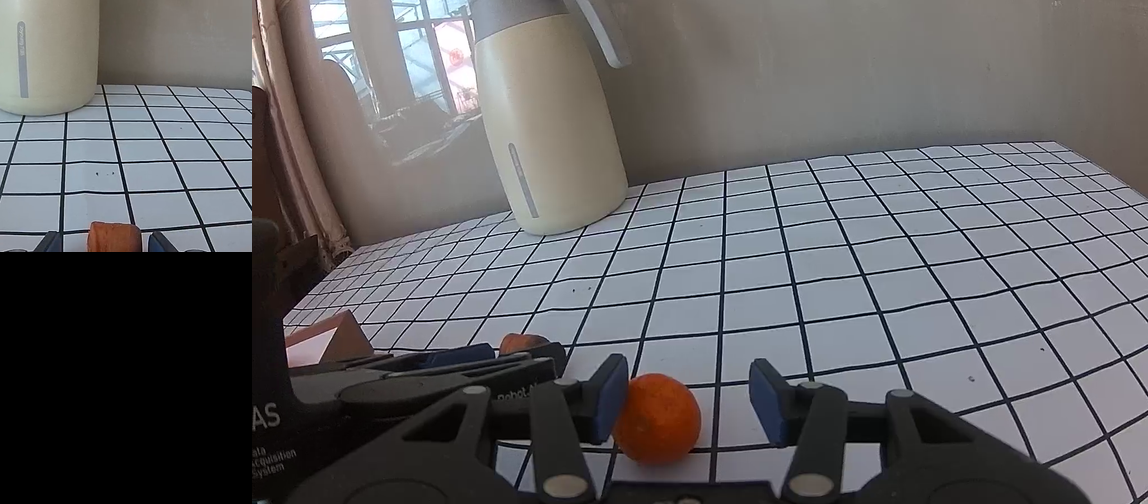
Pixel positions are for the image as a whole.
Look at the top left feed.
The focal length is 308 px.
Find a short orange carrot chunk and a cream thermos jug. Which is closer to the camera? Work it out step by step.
Short orange carrot chunk: at (114, 248), depth: about 14.8 cm
Cream thermos jug: at (42, 1), depth: about 26.2 cm
Compare the depths: 14.8 < 26.2
Closer to the camera: short orange carrot chunk
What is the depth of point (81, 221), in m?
0.20
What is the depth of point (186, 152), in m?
0.28
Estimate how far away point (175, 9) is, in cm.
39.5
